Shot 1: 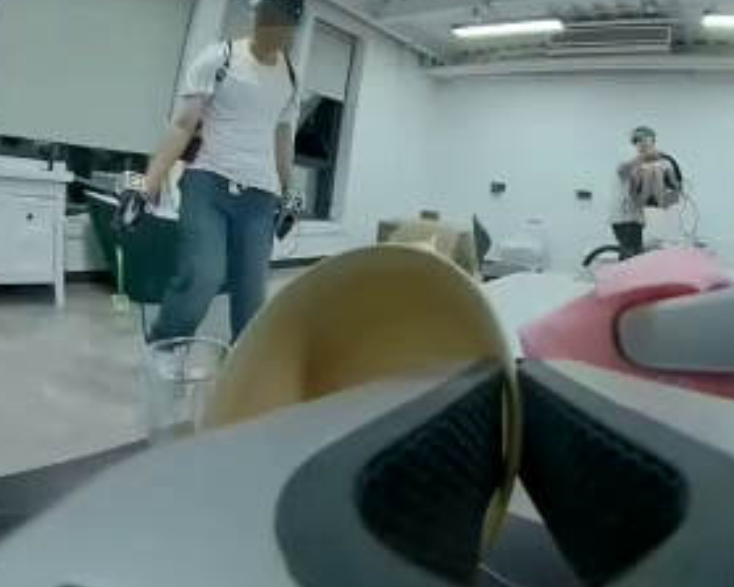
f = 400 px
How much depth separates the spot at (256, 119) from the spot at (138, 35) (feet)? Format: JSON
{"value_ft": 4.0}
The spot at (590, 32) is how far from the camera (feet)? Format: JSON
{"value_ft": 9.7}
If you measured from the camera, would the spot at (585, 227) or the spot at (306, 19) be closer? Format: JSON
{"value": "spot at (306, 19)"}
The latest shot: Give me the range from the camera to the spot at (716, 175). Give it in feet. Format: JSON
{"value_ft": 9.5}
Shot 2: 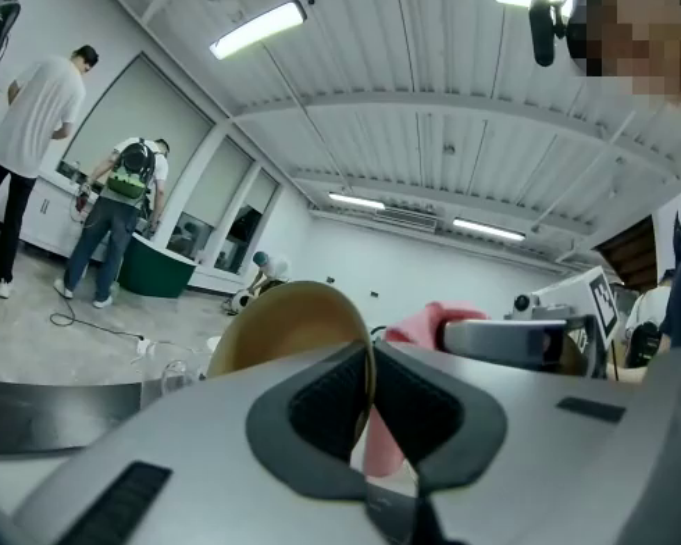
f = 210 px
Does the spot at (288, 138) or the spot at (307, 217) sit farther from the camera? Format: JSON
{"value": "spot at (307, 217)"}
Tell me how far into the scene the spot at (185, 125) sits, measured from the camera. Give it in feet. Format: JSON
{"value_ft": 7.5}
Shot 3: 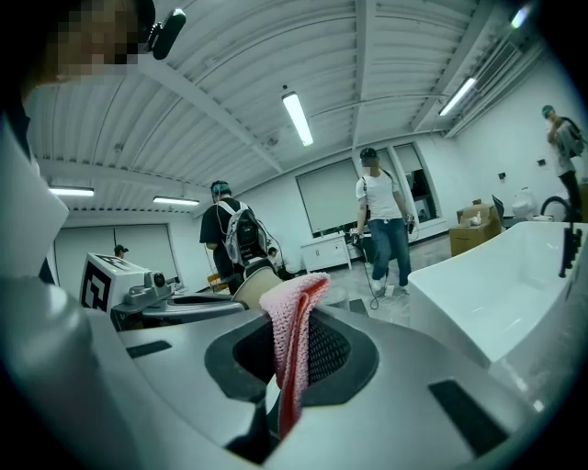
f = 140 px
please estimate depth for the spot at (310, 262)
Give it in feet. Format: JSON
{"value_ft": 10.2}
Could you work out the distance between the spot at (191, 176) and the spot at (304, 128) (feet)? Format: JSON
{"value_ft": 8.5}
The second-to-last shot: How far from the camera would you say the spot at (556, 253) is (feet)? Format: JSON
{"value_ft": 9.7}
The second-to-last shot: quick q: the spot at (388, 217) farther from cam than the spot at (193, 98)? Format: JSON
{"value": true}
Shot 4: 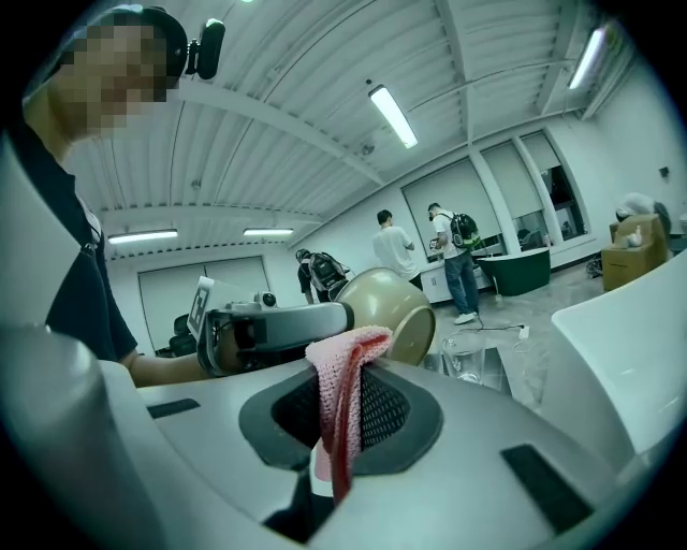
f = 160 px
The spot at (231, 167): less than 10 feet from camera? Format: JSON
{"value": true}
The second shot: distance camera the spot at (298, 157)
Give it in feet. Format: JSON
{"value_ft": 11.9}
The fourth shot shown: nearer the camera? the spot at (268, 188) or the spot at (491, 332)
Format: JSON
{"value": "spot at (491, 332)"}
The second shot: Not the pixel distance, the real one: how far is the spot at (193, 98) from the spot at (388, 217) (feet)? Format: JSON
{"value_ft": 13.4}
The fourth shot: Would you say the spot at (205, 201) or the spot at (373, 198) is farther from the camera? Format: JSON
{"value": "spot at (373, 198)"}
